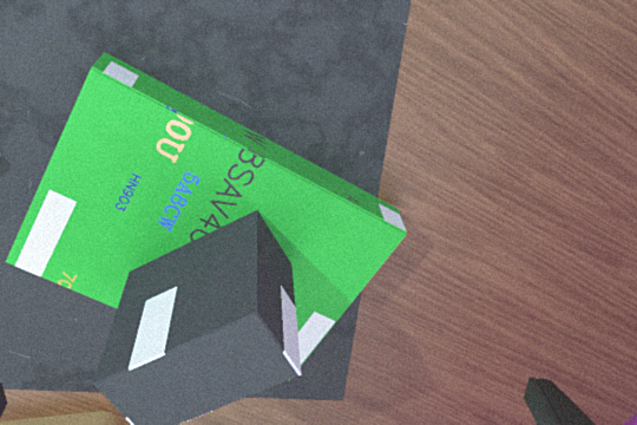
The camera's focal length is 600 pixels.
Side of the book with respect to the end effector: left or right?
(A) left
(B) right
A
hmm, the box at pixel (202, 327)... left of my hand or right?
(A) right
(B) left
B
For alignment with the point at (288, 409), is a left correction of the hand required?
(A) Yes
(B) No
B
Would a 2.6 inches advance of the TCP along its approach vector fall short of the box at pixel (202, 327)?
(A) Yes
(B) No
A
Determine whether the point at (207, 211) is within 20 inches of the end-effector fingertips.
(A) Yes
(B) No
A
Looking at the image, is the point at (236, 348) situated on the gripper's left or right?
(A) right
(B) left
B
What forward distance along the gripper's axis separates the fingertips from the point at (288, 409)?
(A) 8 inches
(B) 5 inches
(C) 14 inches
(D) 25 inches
A
